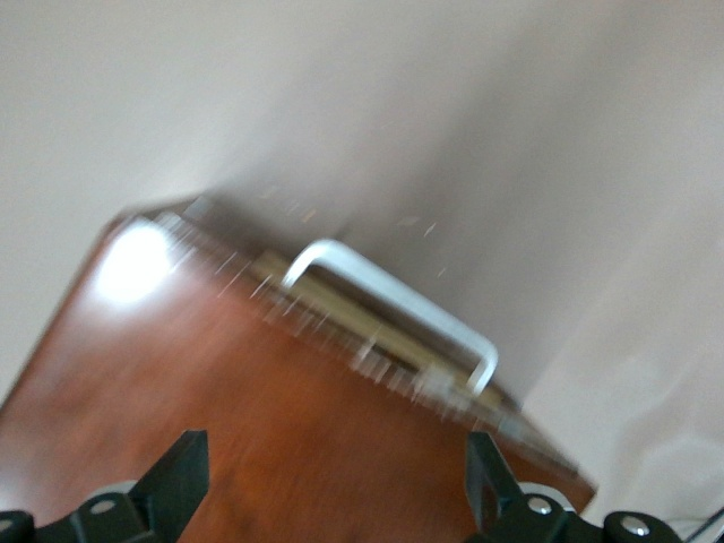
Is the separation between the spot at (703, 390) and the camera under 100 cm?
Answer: Yes
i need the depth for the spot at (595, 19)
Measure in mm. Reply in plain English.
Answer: The spot at (595, 19) has a depth from the camera of 433 mm.
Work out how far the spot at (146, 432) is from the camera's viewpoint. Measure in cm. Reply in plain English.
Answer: Seen from the camera, the spot at (146, 432) lies at a depth of 23 cm.
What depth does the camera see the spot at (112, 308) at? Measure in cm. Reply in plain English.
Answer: Seen from the camera, the spot at (112, 308) lies at a depth of 22 cm.
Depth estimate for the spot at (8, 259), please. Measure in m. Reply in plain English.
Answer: The spot at (8, 259) lies at roughly 0.39 m from the camera.
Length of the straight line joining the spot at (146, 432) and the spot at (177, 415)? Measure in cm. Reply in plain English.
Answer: The 3D distance between the spot at (146, 432) and the spot at (177, 415) comes to 2 cm.
